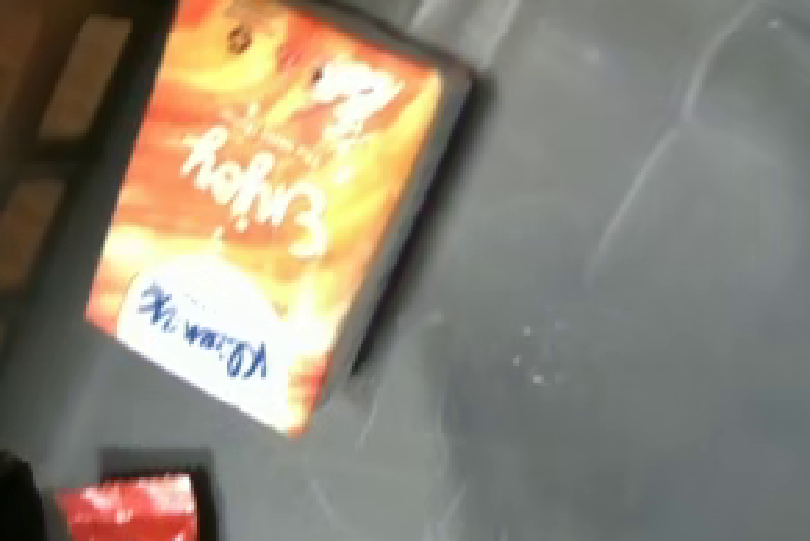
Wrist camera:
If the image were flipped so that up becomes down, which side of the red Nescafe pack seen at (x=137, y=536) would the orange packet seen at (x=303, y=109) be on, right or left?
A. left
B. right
B
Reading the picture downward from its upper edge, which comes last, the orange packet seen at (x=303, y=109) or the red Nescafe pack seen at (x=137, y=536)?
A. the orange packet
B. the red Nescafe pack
B
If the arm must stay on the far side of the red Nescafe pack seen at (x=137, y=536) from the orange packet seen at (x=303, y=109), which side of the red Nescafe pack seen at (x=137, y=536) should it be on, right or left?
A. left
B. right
A
